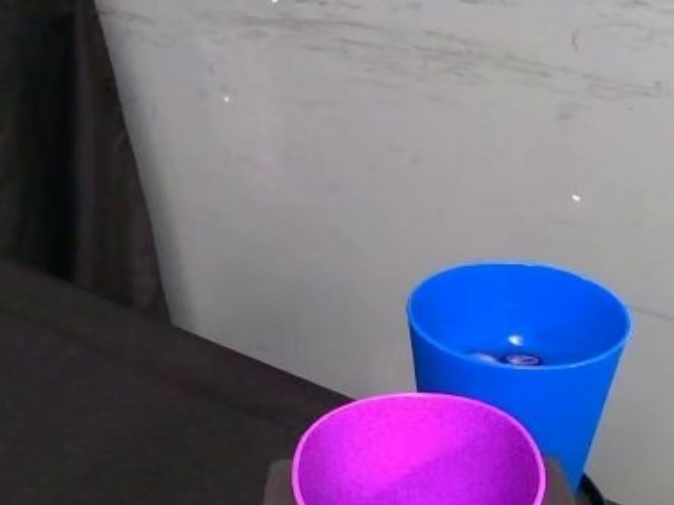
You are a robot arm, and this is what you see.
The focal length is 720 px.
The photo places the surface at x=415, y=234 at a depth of 715 mm.
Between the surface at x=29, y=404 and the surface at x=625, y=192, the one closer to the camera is the surface at x=29, y=404.
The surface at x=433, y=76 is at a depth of 626 mm.
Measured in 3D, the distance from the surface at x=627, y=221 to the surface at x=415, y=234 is 214 mm.
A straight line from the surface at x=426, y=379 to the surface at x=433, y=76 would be 467 mm long.
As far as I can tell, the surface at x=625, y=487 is 688 mm from the camera.
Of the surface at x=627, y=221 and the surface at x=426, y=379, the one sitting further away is the surface at x=627, y=221.
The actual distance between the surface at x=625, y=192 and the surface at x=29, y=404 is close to 461 mm.
